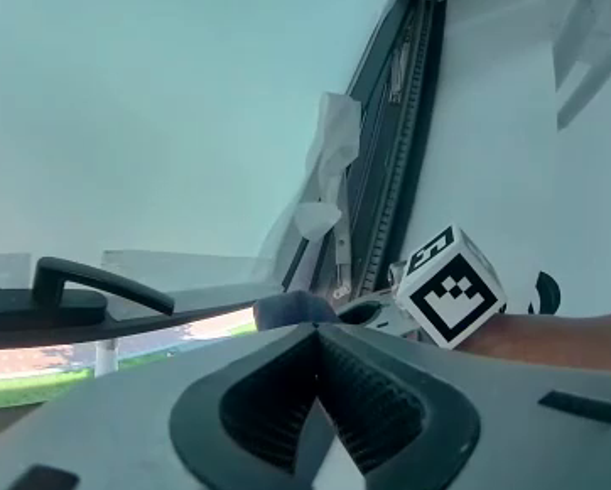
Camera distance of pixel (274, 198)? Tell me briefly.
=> Measured from the camera, pixel (274, 198) is 0.423 m away.
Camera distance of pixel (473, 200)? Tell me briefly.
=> Measured from the camera, pixel (473, 200) is 0.414 m away.
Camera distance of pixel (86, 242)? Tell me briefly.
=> Measured from the camera, pixel (86, 242) is 0.209 m away.
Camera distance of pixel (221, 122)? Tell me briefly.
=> Measured from the camera, pixel (221, 122) is 0.271 m away.
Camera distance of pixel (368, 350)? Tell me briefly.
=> Measured from the camera, pixel (368, 350) is 0.089 m away.
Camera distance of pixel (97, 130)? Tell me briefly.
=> Measured from the camera, pixel (97, 130) is 0.171 m away.
